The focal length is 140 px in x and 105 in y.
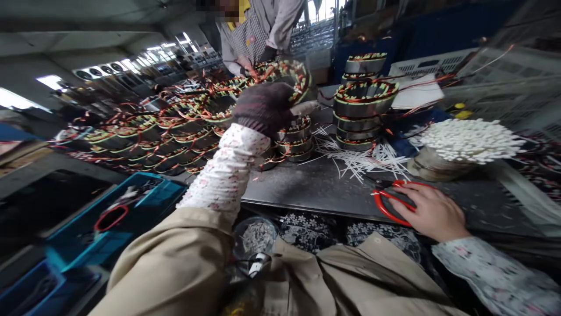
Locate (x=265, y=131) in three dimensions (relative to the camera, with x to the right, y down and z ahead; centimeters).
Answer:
(-2.0, -5.4, 20.7)

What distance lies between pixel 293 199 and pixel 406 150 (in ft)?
1.13

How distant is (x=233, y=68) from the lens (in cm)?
87.3

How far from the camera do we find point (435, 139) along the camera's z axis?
24.8 centimetres

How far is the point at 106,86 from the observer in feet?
11.74

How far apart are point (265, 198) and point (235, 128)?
288mm

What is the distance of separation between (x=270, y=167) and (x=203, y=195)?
0.27 meters

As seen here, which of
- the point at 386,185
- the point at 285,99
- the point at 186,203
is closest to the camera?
the point at 285,99

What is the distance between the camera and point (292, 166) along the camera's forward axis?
0.46 metres

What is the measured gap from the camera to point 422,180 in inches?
12.87

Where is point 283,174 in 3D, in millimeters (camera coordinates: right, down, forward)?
(16, 69, 440)

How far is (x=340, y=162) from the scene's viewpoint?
0.42m

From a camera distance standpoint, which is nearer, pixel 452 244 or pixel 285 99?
pixel 285 99

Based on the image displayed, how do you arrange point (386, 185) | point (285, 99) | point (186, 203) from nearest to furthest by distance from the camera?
point (285, 99) → point (186, 203) → point (386, 185)

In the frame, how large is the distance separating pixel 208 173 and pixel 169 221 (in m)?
0.10

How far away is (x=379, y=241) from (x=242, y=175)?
437mm

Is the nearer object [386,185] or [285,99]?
[285,99]

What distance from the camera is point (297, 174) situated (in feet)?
1.41

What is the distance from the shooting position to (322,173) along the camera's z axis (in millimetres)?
407

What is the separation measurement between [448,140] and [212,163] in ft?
1.30

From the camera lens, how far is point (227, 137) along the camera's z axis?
0.21 meters

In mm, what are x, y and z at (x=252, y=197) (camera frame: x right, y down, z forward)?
(-79, 155, 412)
